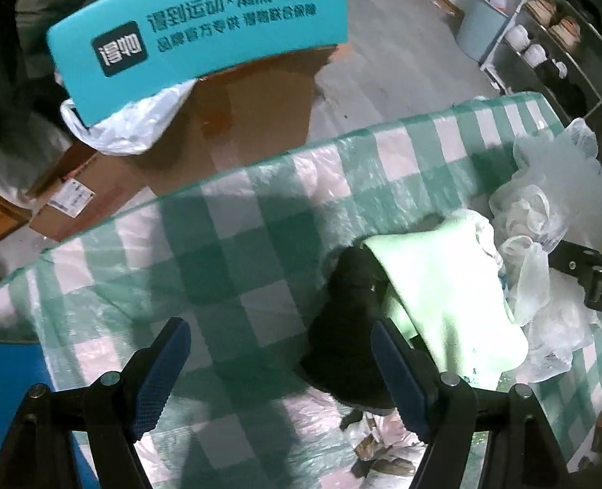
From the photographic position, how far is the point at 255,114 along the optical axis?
40.0 centimetres

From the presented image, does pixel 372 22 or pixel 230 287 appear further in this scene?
pixel 372 22

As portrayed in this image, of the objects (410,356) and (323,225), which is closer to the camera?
(410,356)

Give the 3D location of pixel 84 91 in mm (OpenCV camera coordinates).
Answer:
(-226, -165, 200)

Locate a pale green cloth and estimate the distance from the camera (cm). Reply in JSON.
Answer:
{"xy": [442, 294], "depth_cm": 13.4}

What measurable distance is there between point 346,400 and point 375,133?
0.543ft

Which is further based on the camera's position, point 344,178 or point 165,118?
point 165,118

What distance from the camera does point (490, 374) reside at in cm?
12.4

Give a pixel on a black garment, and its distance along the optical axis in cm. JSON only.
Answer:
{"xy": [350, 326], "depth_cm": 13.6}

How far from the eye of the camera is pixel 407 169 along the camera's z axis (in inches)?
7.33

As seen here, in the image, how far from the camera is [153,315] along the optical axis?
0.487 ft

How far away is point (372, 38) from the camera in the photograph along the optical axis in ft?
2.475

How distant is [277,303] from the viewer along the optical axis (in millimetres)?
165

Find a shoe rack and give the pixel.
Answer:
(557, 41)

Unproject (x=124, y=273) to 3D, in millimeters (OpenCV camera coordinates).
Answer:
(-107, 18, 147)

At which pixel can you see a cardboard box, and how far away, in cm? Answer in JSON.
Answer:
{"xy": [254, 106], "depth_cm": 37.9}

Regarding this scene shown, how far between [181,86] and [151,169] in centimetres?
19.5

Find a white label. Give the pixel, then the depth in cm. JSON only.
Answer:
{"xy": [71, 201], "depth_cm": 41.0}

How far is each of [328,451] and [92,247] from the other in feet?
0.660

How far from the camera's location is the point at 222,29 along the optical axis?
22.7 cm

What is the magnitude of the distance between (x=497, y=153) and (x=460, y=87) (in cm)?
77.3

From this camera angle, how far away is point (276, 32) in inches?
10.06

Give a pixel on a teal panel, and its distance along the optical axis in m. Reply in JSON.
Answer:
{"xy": [198, 27], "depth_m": 0.213}
